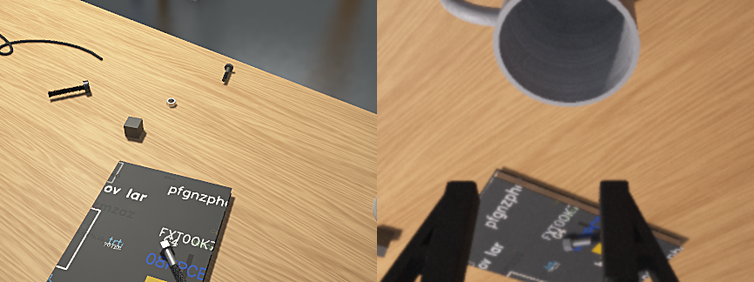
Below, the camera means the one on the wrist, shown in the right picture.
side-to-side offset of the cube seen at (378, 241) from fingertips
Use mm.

From here, 199 millimetres left.

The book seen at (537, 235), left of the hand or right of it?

Pretty sure it's left.

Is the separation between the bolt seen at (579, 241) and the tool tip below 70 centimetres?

yes

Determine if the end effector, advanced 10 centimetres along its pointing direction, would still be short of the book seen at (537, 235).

yes

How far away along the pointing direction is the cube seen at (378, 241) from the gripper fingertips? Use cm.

19.4 centimetres from the fingertips.

